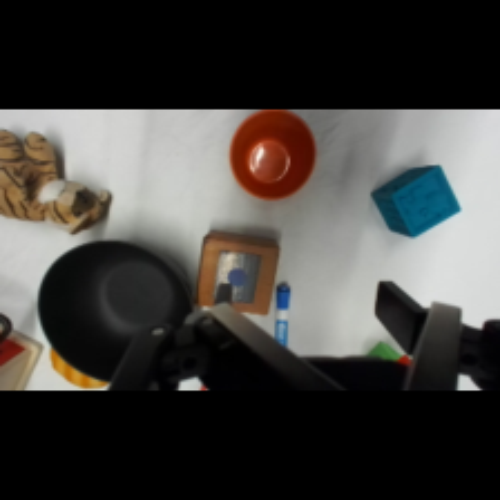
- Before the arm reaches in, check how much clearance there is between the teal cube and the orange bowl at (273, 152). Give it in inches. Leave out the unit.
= 3.5
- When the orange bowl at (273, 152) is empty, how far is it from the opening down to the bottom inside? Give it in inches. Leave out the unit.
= 3.0
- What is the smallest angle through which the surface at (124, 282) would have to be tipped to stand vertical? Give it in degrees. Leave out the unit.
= 89
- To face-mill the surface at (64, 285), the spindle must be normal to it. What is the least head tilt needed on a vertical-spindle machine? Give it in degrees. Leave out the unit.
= 68
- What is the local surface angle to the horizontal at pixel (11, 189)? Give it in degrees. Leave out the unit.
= 20
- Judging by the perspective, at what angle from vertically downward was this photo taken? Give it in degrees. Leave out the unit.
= 12
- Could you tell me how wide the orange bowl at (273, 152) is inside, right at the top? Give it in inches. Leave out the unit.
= 2.9
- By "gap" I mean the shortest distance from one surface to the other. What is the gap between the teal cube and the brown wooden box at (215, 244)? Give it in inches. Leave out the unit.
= 4.9
